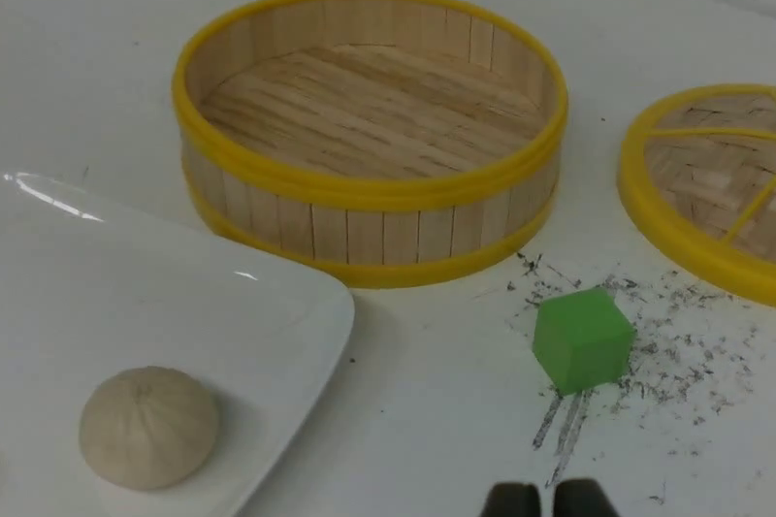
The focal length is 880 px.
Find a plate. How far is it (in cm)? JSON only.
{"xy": [43, 290], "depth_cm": 43.9}
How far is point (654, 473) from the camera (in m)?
0.397
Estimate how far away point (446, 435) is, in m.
0.402
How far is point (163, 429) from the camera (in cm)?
34.4
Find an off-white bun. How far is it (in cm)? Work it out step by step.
Location: (150, 423)
Edges: (149, 367), (149, 489)
Size in the image = 489 - 367 = 122 px
True size ≈ 4.9 cm
Distance from the camera = focal length · true size / size in the image = 880 · 4.9 / 122 = 35.3 cm
